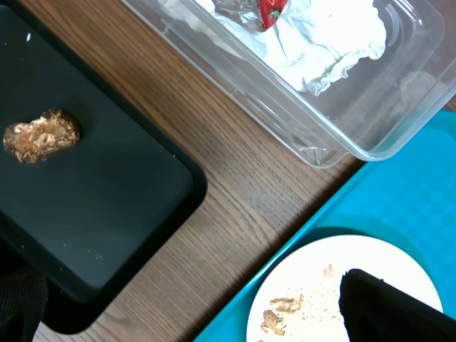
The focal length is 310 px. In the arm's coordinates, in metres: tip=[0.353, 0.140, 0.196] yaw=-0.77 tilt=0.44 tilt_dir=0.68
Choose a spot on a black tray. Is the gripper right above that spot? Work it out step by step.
Black tray: at (78, 214)
Spot straight below the gripper: (180, 203)
Offset right in the picture ≈ -0.098 m
Offset up in the picture ≈ -0.011 m
Picture right, in the arm's axes = (cos(yaw), sin(yaw)) = (cos(-0.77), sin(-0.77)) = (0.718, -0.696)
Picture up, in the arm's axes = (-sin(yaw), cos(yaw)) = (0.696, 0.718)
Move = offset right × picture right + offset up × picture up = -0.098 × (0.718, -0.696) + (-0.011) × (0.696, 0.718) = (-0.078, 0.060) m
New position = tip + move = (0.353, 0.140) + (-0.078, 0.060) = (0.275, 0.200) m
Length of the move = √((-0.078)² + 0.060²) = 0.098 m
Lined up (within 0.02 m)? 0.098 ≥ 0.02, so no
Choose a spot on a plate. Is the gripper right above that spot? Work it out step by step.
Plate: at (306, 275)
Spot straight below the gripper: (180, 203)
Offset right in the picture ≈ 0.121 m
Offset up in the picture ≈ -0.068 m
Picture right, in the arm's axes = (cos(yaw), sin(yaw)) = (cos(-0.77), sin(-0.77)) = (0.718, -0.696)
Picture up, in the arm's axes = (-sin(yaw), cos(yaw)) = (0.696, 0.718)
Move = offset right × picture right + offset up × picture up = 0.121 × (0.718, -0.696) + (-0.068) × (0.696, 0.718) = (0.040, -0.133) m
New position = tip + move = (0.353, 0.140) + (0.040, -0.133) = (0.393, 0.007) m
Length of the move = √(0.040² + (-0.133)²) = 0.139 m
Lined up (within 0.02 m)? 0.139 ≥ 0.02, so no
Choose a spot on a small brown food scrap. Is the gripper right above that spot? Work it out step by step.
Small brown food scrap: at (36, 139)
Spot straight below the gripper: (180, 203)
Offset right in the picture ≈ -0.126 m
Offset up in the picture ≈ 0.058 m
Picture right, in the arm's axes = (cos(yaw), sin(yaw)) = (cos(-0.77), sin(-0.77)) = (0.718, -0.696)
Picture up, in the arm's axes = (-sin(yaw), cos(yaw)) = (0.696, 0.718)
Move = offset right × picture right + offset up × picture up = -0.126 × (0.718, -0.696) + 0.058 × (0.696, 0.718) = (-0.050, 0.129) m
New position = tip + move = (0.353, 0.140) + (-0.050, 0.129) = (0.303, 0.269) m
Length of the move = √((-0.050)² + 0.129²) = 0.138 m
Lined up (within 0.02 m)? 0.138 ≥ 0.02, so no
